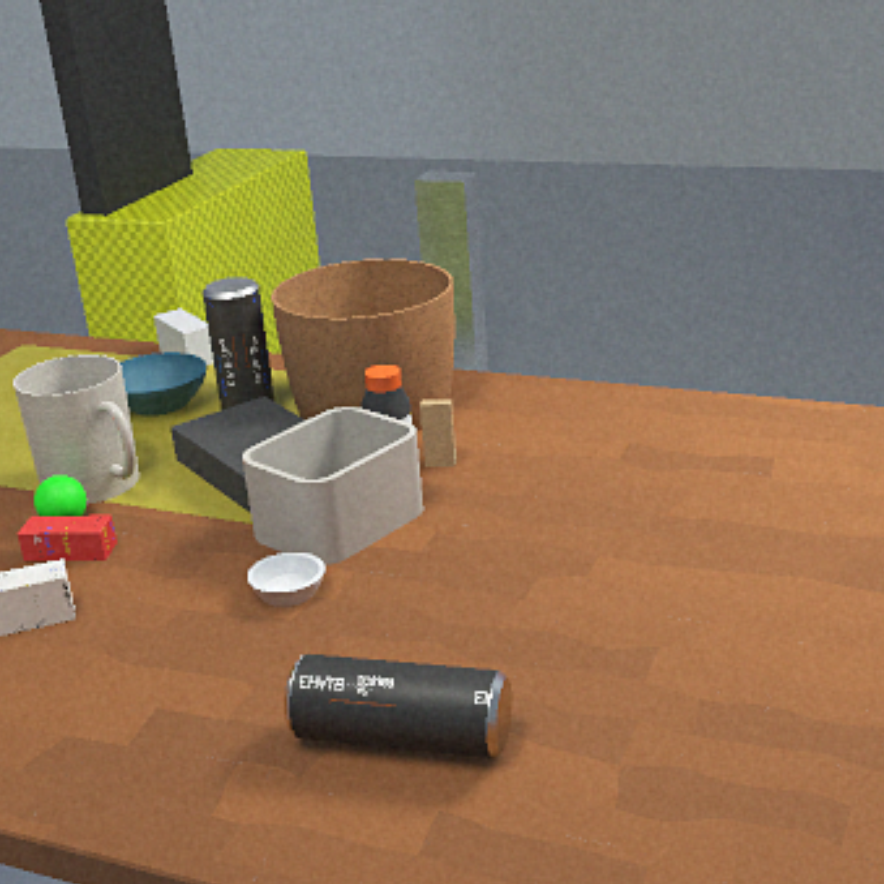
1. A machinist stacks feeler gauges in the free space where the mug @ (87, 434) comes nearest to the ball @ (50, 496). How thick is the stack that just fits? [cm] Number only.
1.0
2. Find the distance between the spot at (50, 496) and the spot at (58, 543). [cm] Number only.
5.5
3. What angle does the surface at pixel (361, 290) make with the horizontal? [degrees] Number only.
87
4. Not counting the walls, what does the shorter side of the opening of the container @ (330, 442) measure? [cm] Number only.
8.7
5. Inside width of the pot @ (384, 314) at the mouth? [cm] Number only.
16.4
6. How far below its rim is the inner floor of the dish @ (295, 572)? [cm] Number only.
1.3
